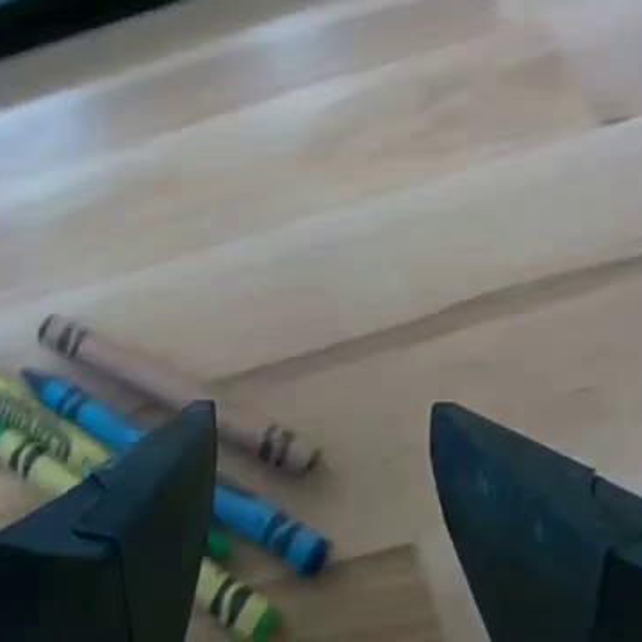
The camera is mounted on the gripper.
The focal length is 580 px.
With sorted(objs, key=lambda o: -o.x), would the yellow-green crayon at [20, 453] appear before or after a detection at the image's centre column?
=> after
If this photo is mirrored horizontally, which side of the brown crayon at [254, 434] will the yellow-green crayon at [20, 453] be on, left or right?
=> right
